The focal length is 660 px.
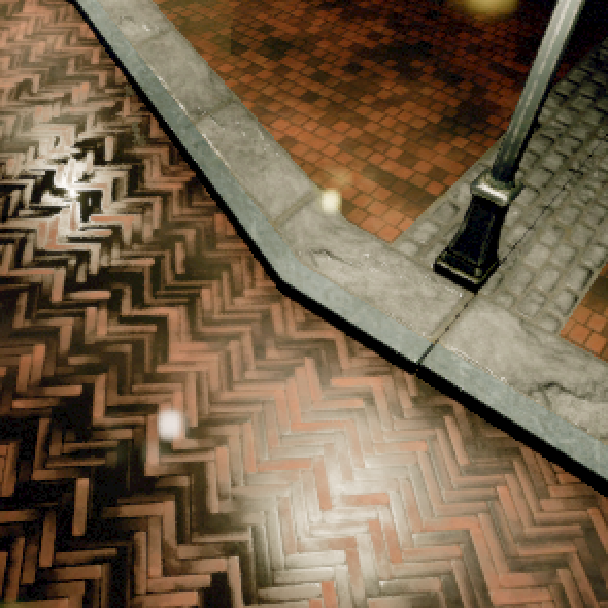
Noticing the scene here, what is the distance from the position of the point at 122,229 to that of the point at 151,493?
2.36m

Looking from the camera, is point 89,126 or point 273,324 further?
point 89,126

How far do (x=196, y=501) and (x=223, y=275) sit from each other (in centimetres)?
188

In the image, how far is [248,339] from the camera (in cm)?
479

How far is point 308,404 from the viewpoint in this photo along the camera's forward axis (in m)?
4.48

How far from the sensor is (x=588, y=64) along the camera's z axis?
301 inches

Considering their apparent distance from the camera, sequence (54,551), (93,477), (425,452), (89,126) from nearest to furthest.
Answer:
(54,551) → (93,477) → (425,452) → (89,126)

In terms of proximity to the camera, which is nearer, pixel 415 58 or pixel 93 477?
pixel 93 477

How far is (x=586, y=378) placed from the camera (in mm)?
4695

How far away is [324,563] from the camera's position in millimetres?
3800

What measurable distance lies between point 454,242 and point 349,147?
1750 mm

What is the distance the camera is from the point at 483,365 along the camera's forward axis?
4671 mm

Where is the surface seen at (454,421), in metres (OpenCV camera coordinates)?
(1.00, 0.79, 4.52)

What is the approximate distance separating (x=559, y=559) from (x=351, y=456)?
1326 millimetres

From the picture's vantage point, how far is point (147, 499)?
392 centimetres

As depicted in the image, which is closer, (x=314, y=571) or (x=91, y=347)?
(x=314, y=571)

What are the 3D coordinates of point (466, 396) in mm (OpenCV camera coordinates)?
(1081, 621, 4523)

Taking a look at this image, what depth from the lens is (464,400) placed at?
4.56 meters

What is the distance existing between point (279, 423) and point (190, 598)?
122 cm

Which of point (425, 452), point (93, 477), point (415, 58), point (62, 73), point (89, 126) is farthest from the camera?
point (415, 58)

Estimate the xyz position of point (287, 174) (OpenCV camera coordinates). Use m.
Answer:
(-0.16, -1.16, 5.86)

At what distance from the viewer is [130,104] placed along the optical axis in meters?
6.60

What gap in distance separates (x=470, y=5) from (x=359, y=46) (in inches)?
77.0
